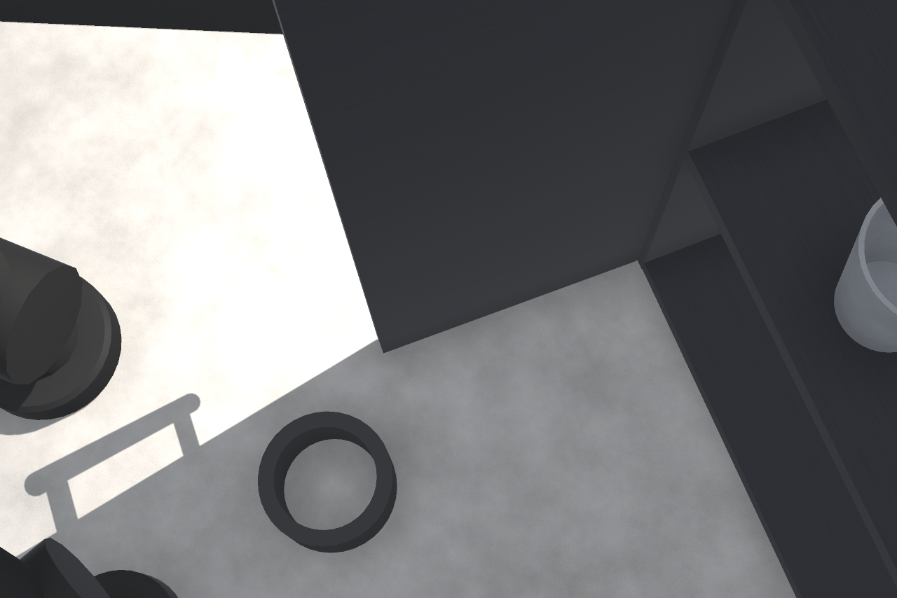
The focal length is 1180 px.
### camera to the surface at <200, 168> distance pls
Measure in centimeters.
99.5 centimeters

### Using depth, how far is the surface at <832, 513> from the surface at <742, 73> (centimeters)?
38.2 centimeters

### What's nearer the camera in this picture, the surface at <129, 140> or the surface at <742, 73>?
the surface at <742, 73>

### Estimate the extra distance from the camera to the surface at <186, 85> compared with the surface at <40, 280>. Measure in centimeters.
23.1 centimeters

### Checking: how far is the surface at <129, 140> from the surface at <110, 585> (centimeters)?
37.6 centimeters

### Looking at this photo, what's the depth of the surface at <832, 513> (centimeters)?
88.0 centimeters

